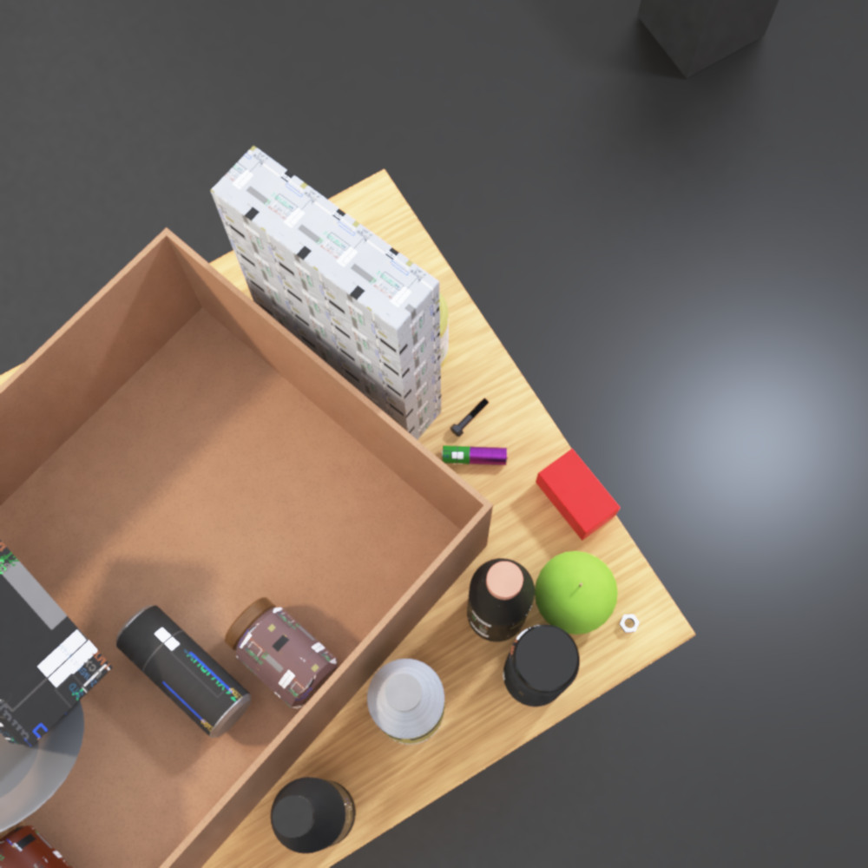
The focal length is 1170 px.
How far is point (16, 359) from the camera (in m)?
2.068
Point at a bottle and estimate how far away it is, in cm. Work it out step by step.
Pixel: (499, 599)
Opposite edges: (469, 590), (528, 609)
Span in pixels = √((528 − 469)² + (609 − 590)²) = 62 px
Actual span ≈ 5.4 cm
Depth = focal length × actual span ÷ span in pixels = 1170 × 5.4 ÷ 62 = 101.9 cm
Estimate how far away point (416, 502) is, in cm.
118.2
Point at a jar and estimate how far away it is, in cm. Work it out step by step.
Pixel: (541, 665)
Opposite edges: (514, 639), (565, 690)
Span in pixels = √((565 − 514)² + (690 − 639)²) = 72 px
Actual span ≈ 5.9 cm
Depth = focal length × actual span ÷ span in pixels = 1170 × 5.9 ÷ 72 = 95.9 cm
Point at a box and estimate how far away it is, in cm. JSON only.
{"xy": [337, 288], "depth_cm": 91.5}
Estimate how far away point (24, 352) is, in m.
2.072
